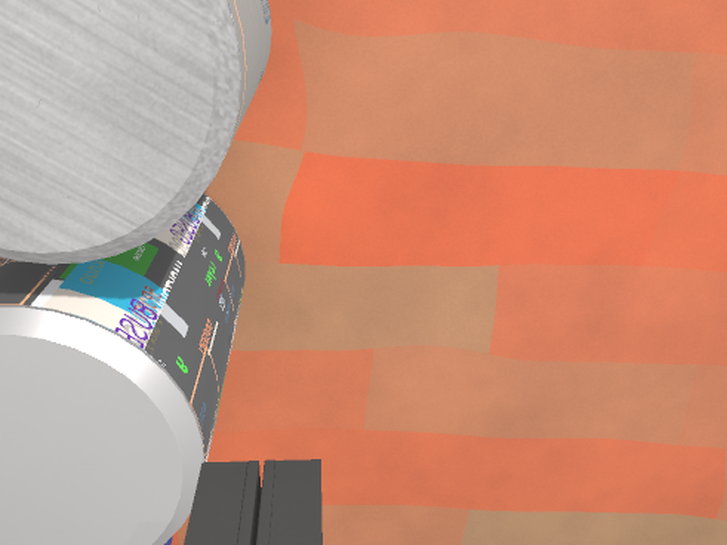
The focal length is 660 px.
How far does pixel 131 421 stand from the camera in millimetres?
137

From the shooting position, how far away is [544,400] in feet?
0.912

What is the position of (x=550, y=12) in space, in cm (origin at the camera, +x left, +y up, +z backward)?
(-6.1, 8.4, -21.4)

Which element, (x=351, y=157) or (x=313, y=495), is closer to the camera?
(x=313, y=495)

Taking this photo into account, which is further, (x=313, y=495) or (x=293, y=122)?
(x=293, y=122)

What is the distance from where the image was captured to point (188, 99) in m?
0.111

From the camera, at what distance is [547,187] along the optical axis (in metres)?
0.239

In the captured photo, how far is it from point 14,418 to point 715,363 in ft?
0.847

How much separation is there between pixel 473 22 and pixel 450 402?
148mm

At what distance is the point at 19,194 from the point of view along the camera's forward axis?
115 mm

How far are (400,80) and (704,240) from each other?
131mm

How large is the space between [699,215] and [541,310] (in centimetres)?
6.7

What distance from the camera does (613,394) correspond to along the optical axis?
0.916 feet

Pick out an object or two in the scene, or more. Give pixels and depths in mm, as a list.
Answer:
- can (59,405): 134 mm

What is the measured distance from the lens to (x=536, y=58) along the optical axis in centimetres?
22.0

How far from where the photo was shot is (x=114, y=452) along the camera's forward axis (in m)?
0.140

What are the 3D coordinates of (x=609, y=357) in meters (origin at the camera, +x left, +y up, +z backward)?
(-0.099, -0.034, -0.272)
